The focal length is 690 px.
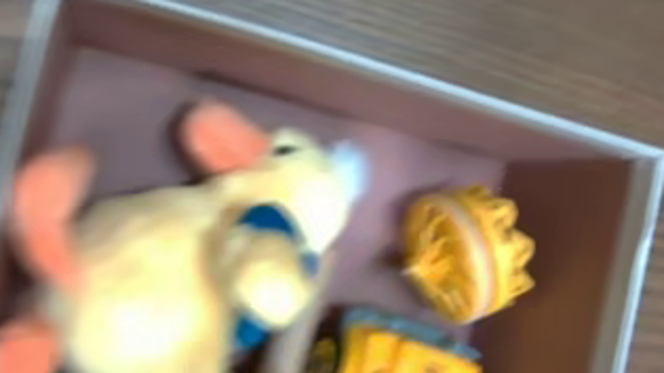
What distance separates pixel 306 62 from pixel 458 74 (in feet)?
0.39

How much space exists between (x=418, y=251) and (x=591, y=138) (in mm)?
79

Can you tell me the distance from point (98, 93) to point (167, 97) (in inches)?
1.03

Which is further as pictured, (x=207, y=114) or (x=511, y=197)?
(x=511, y=197)

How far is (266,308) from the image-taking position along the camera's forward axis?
0.18 metres

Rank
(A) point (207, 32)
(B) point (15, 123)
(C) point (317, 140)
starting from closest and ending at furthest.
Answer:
(B) point (15, 123) < (A) point (207, 32) < (C) point (317, 140)

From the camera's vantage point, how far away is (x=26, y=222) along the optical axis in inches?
6.89

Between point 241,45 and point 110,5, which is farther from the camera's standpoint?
point 241,45

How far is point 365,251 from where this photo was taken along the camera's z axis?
289 mm

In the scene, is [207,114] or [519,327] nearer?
[207,114]

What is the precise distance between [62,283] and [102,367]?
0.092ft

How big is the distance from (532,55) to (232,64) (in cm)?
15.0

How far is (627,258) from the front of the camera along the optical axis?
22.3 centimetres

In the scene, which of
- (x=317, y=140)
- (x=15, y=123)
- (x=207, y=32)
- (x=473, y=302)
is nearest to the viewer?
(x=15, y=123)

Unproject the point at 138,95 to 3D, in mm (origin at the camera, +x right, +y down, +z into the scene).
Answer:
(-75, -35, 259)

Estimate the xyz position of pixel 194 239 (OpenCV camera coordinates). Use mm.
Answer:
(-42, 16, 206)

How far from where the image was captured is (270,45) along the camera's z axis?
19.0cm

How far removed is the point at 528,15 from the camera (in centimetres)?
31.1

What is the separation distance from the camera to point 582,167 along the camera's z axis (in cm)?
25.4

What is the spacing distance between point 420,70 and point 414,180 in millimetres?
47

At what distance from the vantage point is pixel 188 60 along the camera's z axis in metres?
0.24

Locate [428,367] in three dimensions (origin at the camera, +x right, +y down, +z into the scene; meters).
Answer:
(0.034, 0.065, 0.247)

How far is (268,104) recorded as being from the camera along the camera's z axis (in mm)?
272
